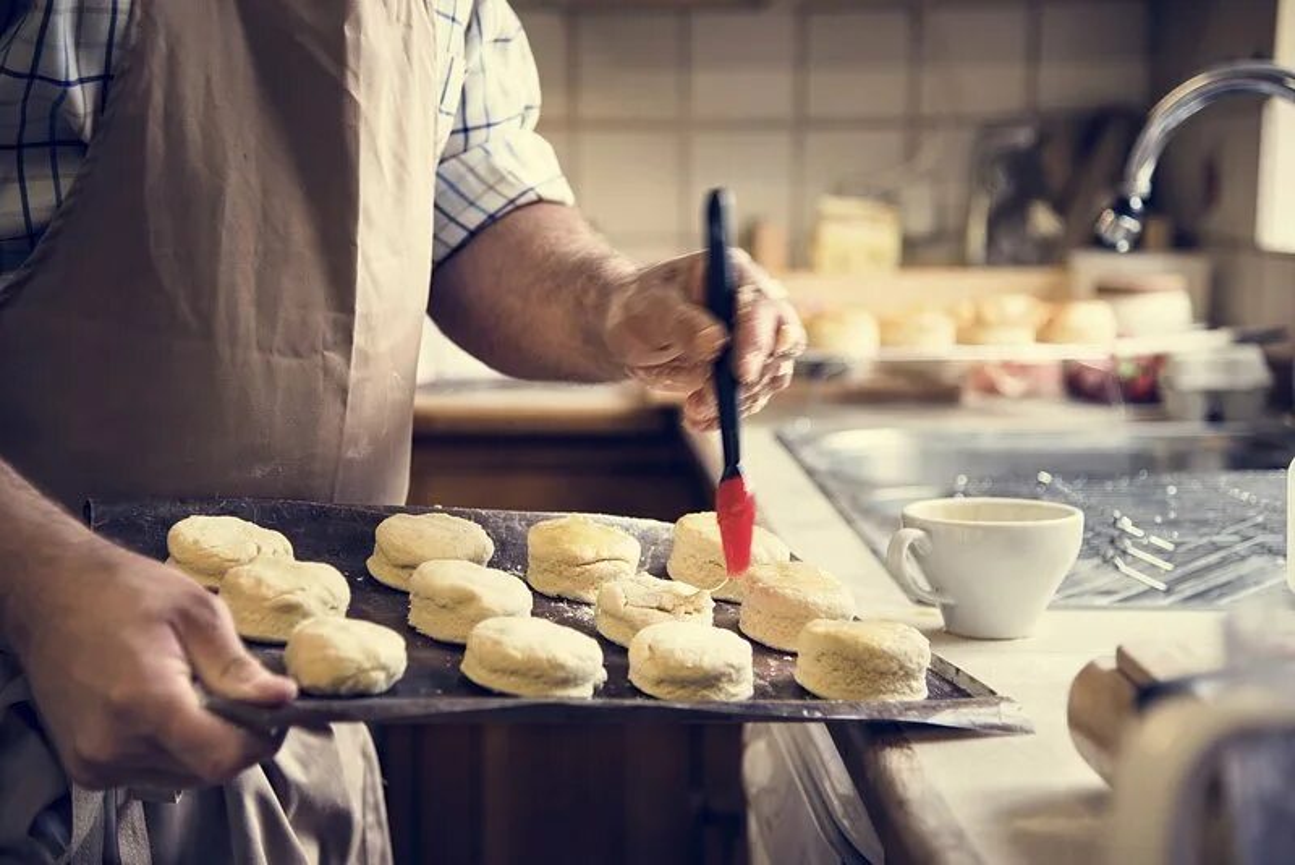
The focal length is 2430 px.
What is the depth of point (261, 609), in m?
1.188
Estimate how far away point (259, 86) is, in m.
1.338
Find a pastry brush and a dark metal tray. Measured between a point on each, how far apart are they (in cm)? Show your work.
Pastry brush: at (726, 391), depth ≈ 124.6 cm
Dark metal tray: at (462, 694), depth ≈ 112.3 cm
Difference in the image plane ≈ 18.9 cm
Depth difference = 124.6 - 112.3 = 12.3 cm
Distance = √(difference in the image plane² + depth difference²) = √(18.9² + 12.3²) = 22.5 cm
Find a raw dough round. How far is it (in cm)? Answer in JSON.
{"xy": [533, 658], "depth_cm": 111.8}
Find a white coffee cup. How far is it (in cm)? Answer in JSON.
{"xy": [986, 561], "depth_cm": 124.2}
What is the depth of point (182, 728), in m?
1.001
